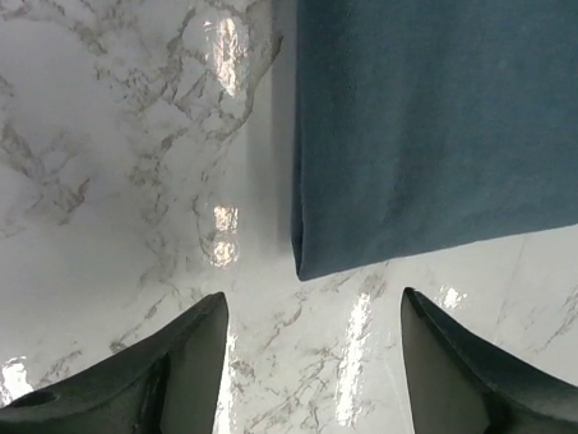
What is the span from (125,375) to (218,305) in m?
0.052

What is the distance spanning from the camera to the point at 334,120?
14.0 centimetres

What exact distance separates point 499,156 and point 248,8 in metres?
0.093

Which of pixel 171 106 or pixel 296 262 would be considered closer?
pixel 171 106

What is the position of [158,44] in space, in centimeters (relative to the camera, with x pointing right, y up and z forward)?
(-3.2, 4.3, 12.8)

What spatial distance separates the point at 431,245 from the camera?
17.6 cm

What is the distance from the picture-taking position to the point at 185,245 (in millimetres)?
156

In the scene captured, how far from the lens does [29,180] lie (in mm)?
130

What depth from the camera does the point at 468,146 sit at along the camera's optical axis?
15.8 centimetres

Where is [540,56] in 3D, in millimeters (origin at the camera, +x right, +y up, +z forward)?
(79, 50, 155)

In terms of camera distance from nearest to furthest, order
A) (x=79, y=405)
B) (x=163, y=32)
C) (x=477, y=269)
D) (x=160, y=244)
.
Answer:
(x=79, y=405) < (x=163, y=32) < (x=160, y=244) < (x=477, y=269)

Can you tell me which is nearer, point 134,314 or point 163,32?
point 163,32

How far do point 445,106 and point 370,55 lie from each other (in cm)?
3.2

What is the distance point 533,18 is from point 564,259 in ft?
0.453

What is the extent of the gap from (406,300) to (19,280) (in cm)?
10.7

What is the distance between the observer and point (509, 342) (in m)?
0.254

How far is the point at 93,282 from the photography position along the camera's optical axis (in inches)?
5.88

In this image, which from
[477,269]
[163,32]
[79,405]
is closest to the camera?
[79,405]

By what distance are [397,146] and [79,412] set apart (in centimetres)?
11.4

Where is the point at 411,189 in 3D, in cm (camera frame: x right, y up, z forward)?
(3.9, 0.9, 15.9)

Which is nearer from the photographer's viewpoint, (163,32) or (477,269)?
(163,32)

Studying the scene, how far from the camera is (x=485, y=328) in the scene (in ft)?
0.785

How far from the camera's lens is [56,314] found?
14.9cm
